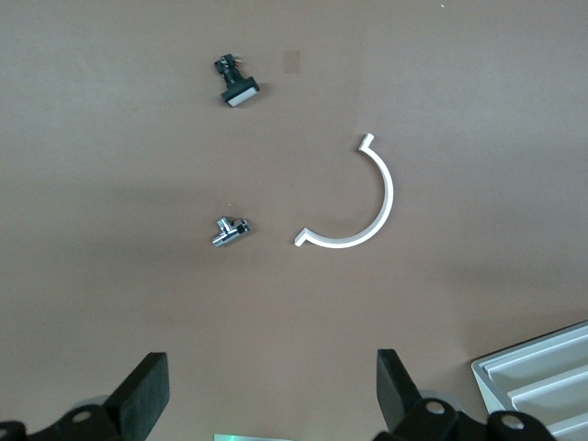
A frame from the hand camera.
Relative to where the jaws point in the wrist view, the white curved strip is 0.013m up.
The side offset from the fingertips to the white curved strip works out to 0.026m right.
The fingertips would come level with the white curved strip after a forward move of 0.379m.
